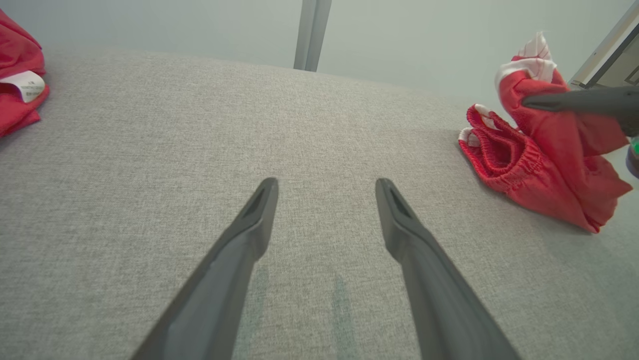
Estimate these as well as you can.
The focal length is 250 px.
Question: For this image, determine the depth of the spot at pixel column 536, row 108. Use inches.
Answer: The camera is 8.2 in from the spot at pixel column 536, row 108.

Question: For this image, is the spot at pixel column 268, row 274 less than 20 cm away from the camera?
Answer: Yes.

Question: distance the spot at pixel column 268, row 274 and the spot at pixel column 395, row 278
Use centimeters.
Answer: approx 8.1 cm

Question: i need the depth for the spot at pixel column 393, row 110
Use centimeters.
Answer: That's 32.5 cm.

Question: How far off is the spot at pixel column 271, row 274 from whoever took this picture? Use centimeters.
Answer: Looks like 14.2 cm.

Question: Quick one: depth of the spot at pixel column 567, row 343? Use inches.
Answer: The depth is 6.2 in.

